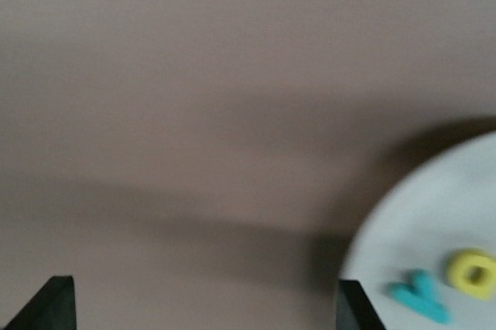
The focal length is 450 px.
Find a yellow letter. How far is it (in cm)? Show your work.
Pixel: (474, 271)
Endpoints: (464, 292), (487, 254)
Size in the image = √((487 − 464)² + (292 − 254)²) = 44 px
True size ≈ 2.4 cm
Distance from the camera = focal length × true size ÷ size in the image = 450 × 2.4 ÷ 44 = 24.5 cm
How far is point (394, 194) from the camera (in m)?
0.216
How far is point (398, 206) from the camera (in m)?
0.226
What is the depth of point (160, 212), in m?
0.253
